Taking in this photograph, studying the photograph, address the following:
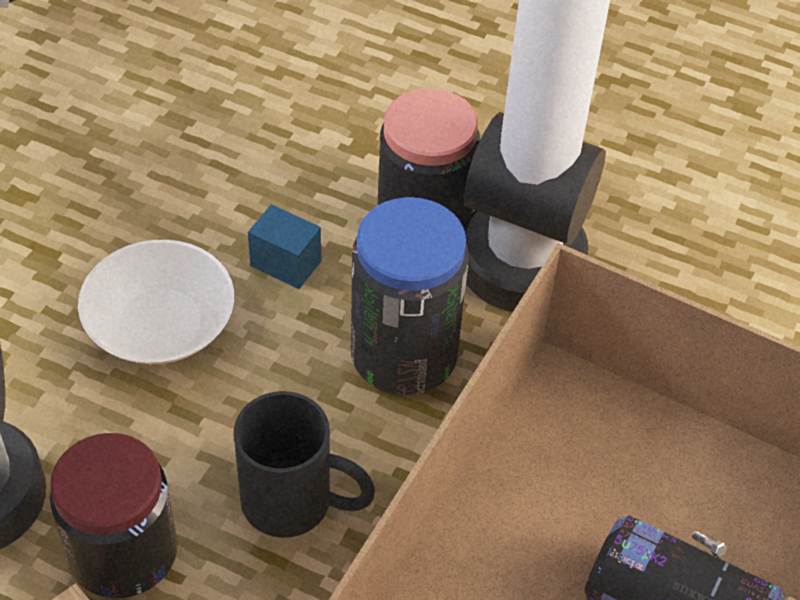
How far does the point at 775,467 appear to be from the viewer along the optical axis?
112.2 centimetres

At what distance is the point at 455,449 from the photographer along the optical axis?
1052 millimetres

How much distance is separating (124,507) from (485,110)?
21.89 inches

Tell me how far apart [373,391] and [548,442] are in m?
0.14

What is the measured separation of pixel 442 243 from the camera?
3.472 ft

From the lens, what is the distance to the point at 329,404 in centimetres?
114.6

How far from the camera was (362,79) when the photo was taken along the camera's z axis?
1367mm

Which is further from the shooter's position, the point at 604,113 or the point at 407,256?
the point at 604,113

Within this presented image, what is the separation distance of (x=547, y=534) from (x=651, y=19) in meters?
0.58

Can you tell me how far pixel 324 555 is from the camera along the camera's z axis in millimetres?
1066

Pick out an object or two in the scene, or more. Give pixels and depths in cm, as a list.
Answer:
- jar (113,515): 96.2 cm
- bolt (714,546): 101.6 cm

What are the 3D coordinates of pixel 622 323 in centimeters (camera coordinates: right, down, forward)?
(16.9, 1.8, 112.0)

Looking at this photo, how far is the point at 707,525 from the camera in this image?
1.09 meters

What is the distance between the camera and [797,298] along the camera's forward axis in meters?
1.23

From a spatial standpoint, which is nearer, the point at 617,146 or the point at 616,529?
the point at 616,529

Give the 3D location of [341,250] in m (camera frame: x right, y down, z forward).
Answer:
(-0.049, -0.042, 1.241)

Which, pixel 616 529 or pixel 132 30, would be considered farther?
pixel 132 30

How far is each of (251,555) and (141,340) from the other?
211 millimetres
